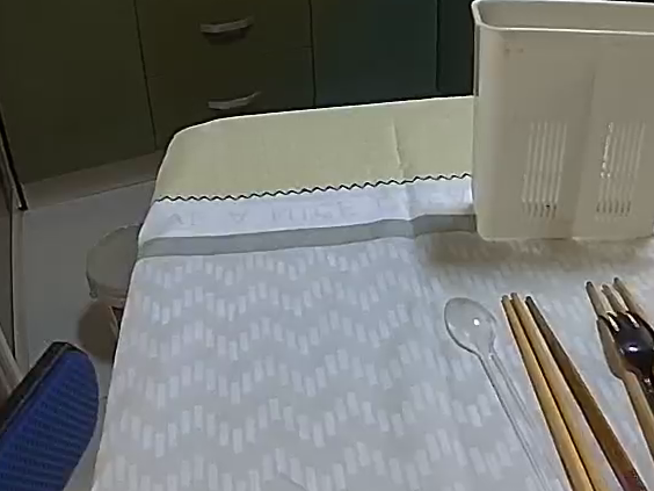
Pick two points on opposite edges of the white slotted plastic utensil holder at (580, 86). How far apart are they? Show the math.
Physical span ≈ 16.5 cm
Edges: (586, 0), (586, 238)
Span in the image = 238 - 0 = 238 px
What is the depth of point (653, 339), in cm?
38.2
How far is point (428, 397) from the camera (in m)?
0.370
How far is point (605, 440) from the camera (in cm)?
33.7
